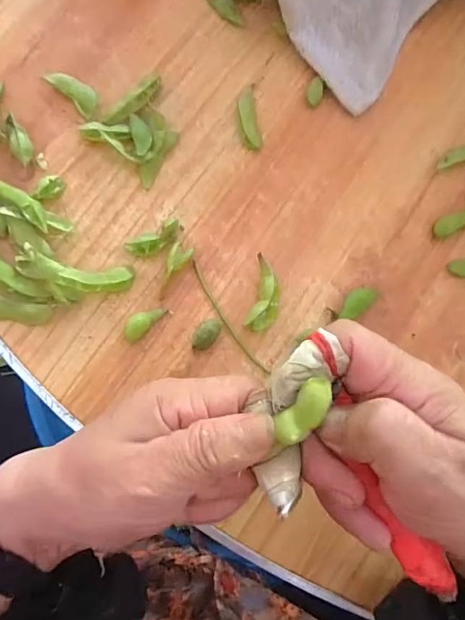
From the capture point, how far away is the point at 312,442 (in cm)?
18.0

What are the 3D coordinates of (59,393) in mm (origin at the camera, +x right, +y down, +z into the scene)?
(-100, 49, 255)

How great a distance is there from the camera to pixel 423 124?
0.318 m

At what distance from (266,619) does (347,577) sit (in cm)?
6.2

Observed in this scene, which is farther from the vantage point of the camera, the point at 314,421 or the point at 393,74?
the point at 393,74

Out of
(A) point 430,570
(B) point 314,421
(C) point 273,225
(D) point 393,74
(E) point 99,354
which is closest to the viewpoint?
(B) point 314,421

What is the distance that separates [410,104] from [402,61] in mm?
31

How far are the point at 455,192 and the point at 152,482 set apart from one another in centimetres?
27.1

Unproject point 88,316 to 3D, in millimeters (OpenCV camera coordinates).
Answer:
(-85, 5, 267)

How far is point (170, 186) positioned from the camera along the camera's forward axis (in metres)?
0.289

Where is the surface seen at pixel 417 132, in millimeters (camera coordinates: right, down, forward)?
(126, -119, 316)

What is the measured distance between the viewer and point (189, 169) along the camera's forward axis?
0.293 meters

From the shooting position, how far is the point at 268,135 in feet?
0.997

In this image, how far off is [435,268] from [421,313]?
3.2cm

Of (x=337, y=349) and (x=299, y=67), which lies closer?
(x=337, y=349)

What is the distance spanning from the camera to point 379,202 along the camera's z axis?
11.84 inches

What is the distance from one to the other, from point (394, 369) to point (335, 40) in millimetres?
243

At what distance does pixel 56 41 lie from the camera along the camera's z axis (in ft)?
1.003

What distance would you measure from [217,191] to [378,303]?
0.124m

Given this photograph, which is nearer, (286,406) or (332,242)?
(286,406)

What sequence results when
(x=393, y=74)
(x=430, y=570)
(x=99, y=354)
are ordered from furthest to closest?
1. (x=393, y=74)
2. (x=99, y=354)
3. (x=430, y=570)

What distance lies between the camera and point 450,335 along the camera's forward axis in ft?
0.938

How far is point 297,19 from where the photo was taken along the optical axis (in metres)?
0.300
